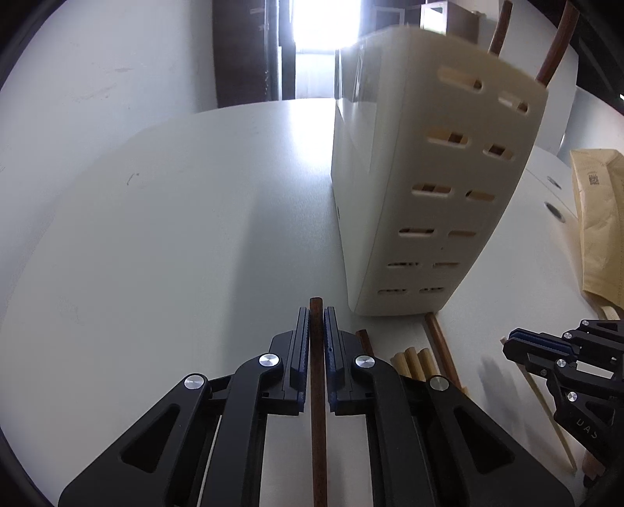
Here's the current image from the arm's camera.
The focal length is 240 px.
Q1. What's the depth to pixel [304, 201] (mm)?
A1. 263 millimetres

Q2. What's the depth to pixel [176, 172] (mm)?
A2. 319 millimetres

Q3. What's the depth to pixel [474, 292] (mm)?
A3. 184 millimetres

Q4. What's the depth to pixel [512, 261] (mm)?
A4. 211 millimetres

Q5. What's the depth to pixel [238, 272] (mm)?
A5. 193 millimetres

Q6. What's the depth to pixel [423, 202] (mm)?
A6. 90 millimetres

